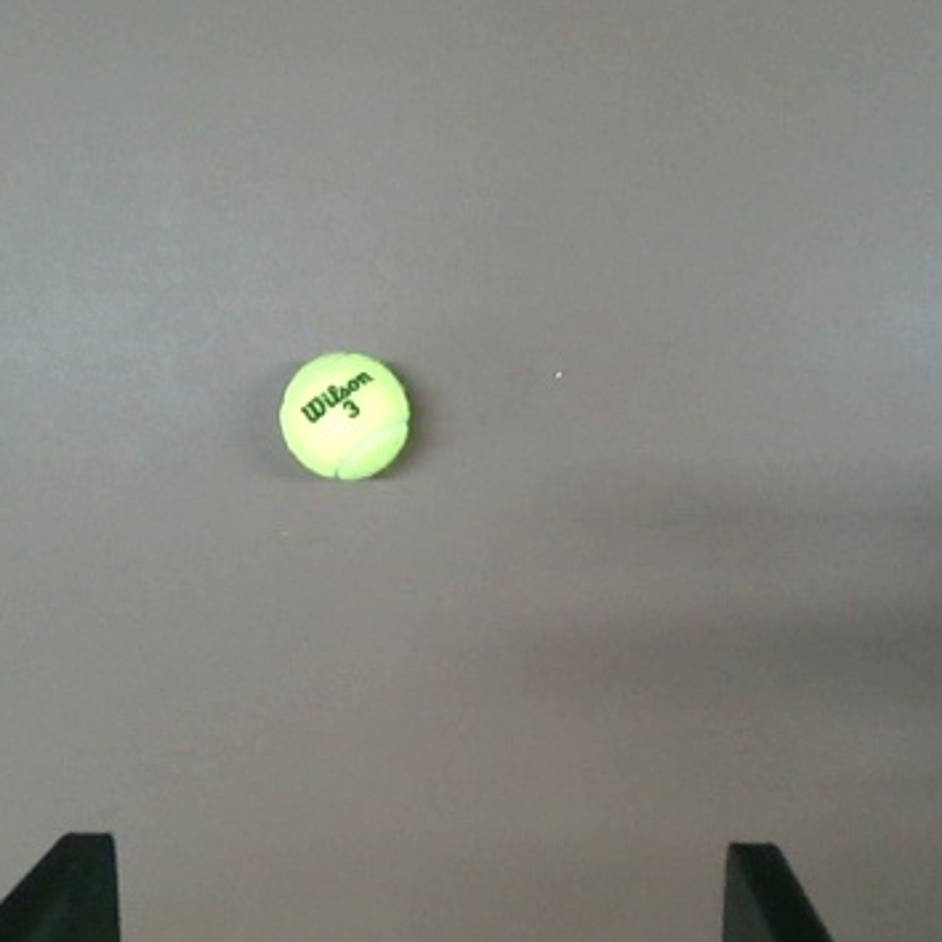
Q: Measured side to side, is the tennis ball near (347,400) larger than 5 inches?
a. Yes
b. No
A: b. No
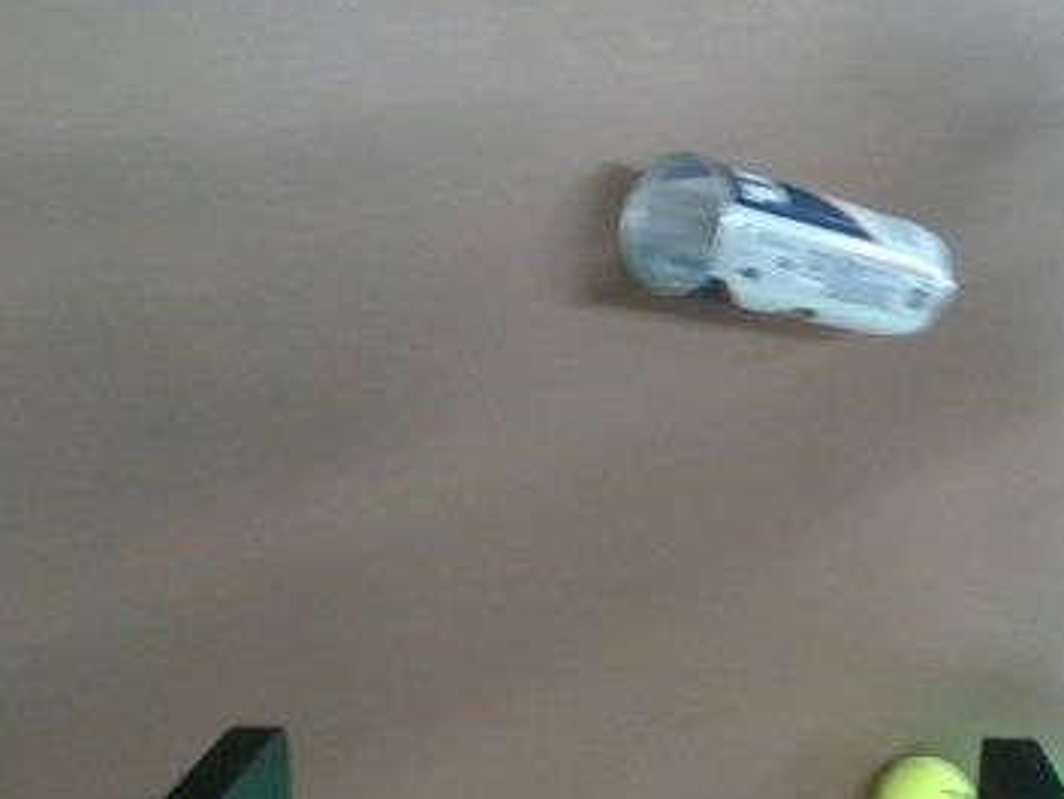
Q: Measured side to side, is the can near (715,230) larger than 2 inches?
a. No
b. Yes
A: b. Yes
